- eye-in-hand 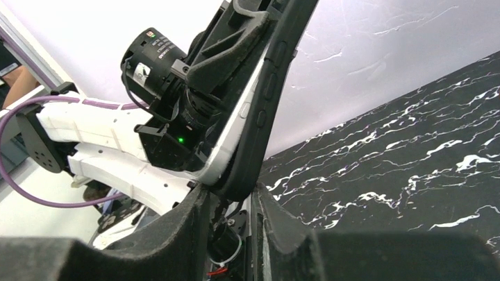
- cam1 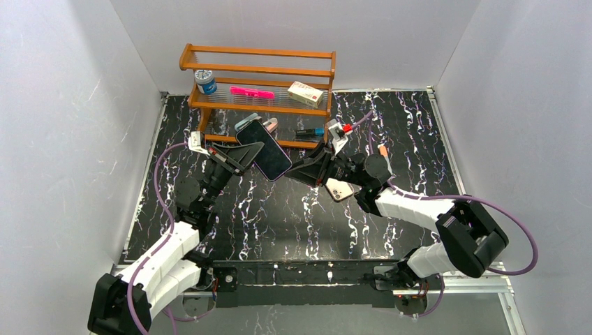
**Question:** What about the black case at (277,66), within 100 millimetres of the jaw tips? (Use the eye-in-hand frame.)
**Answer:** yep

